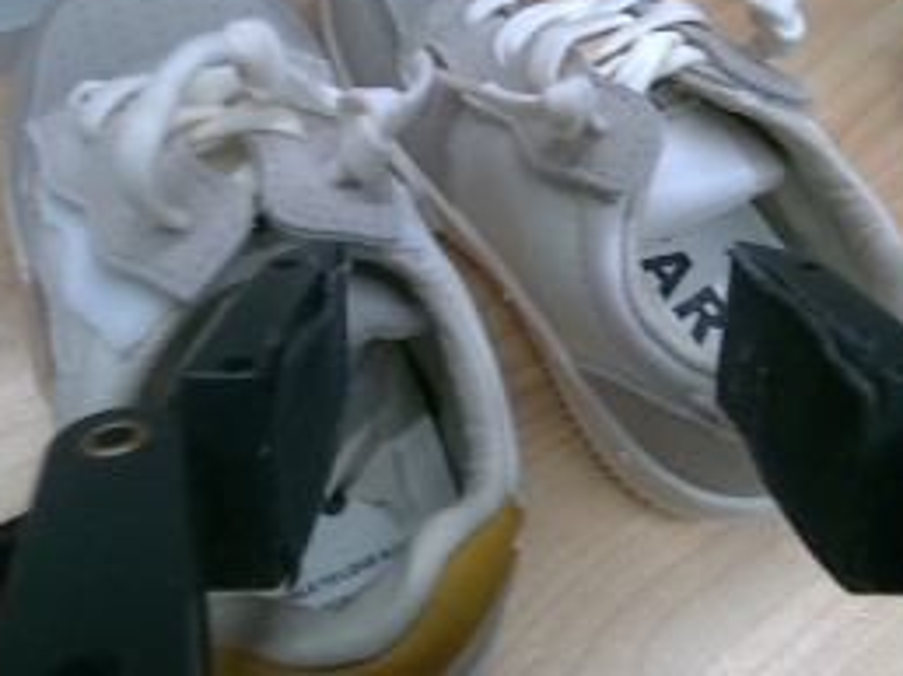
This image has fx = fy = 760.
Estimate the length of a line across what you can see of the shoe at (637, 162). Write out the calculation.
Real size ≈ 6.4 cm
Endpoints: (489, 268), (771, 68)
Size in the image = √((771 - 489)² + (268 - 68)²) = 346 px
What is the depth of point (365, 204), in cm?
10.5
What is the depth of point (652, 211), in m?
0.149
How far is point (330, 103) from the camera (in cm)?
11.3
